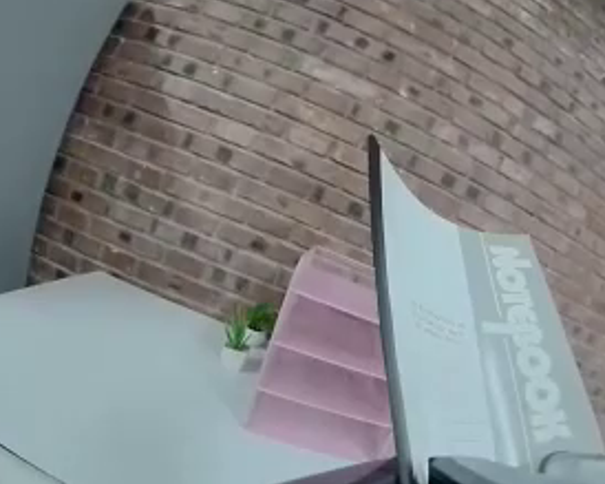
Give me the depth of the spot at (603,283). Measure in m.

0.781 metres or so.

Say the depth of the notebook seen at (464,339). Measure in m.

Around 0.135 metres.

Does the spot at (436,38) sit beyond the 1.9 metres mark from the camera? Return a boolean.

False

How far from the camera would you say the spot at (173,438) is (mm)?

Maybe 428 millimetres.

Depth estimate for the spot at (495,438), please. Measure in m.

0.112 metres.

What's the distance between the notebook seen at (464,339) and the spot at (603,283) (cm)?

I get 109.9 centimetres.

